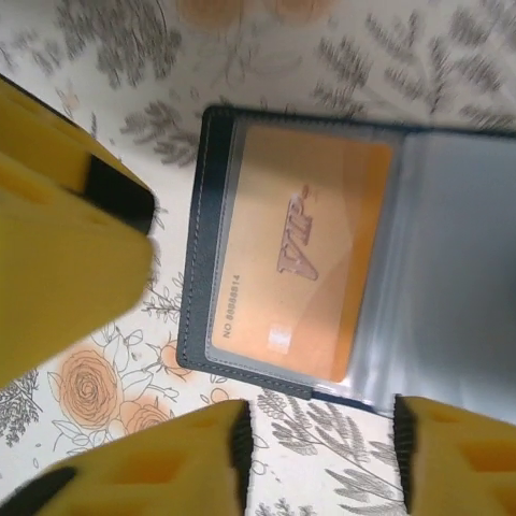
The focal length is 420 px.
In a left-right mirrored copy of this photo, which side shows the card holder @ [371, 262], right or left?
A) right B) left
B
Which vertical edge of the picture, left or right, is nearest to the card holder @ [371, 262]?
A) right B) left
A
